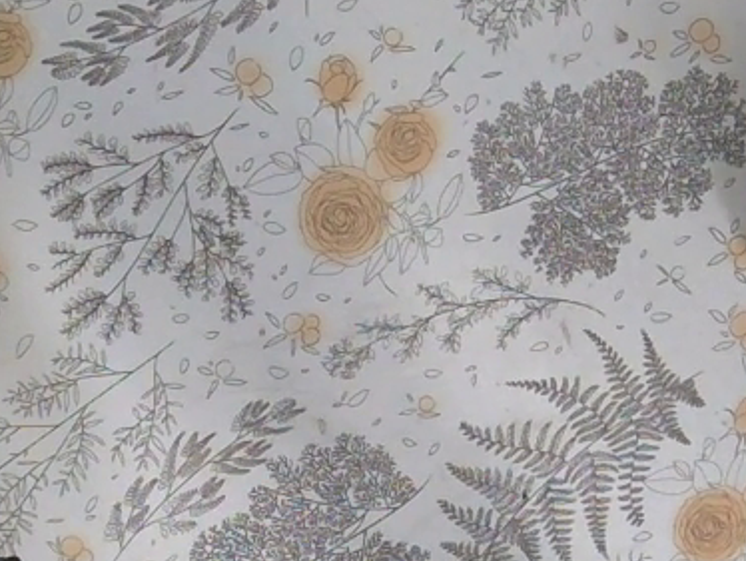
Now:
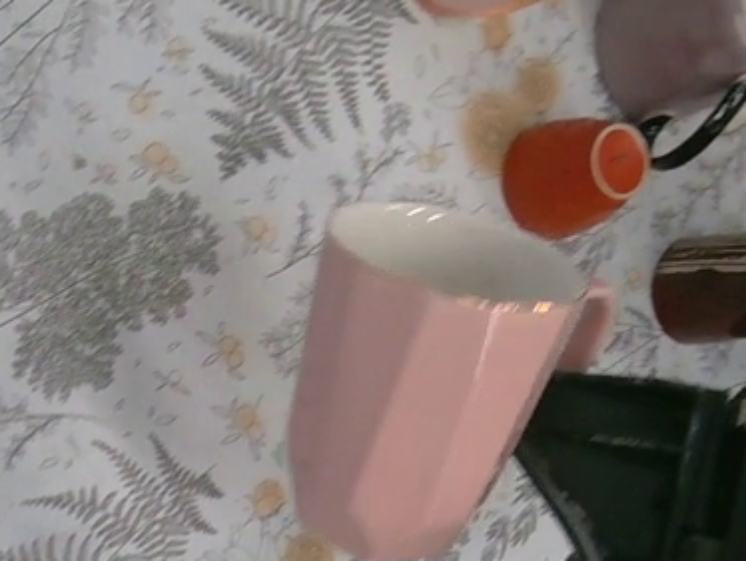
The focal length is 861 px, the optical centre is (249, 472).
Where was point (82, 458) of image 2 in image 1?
[572, 346]
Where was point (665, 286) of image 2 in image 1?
out of view
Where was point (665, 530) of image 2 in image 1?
out of view
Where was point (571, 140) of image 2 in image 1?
out of view
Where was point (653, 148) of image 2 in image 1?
out of view
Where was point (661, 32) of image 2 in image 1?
out of view
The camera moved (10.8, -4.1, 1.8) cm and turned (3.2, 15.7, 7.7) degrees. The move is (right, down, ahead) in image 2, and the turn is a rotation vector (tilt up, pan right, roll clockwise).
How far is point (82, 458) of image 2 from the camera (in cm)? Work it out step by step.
In image 1: (572, 346)
Lens distortion: small
Corrected for the turn = (572, 346) rotated by (-3.2, -15.7, -7.7) degrees = (307, 377)
Disparity in x = 307 - 82 = 225 px
Pixels from centre = 307 - 249 = 58 px
Depth = (focal length · move right - pixels from centre · move ahead) / disparity = (861 · 10.8 - 58 · 1.8) / 225 = (9298.8 - 104.4) / 225 = 9194.4 / 225 = 40.9 cm
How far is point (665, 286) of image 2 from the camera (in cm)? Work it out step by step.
In image 1: out of view, so can't triangulate
Depth ≈ 52.0 cm
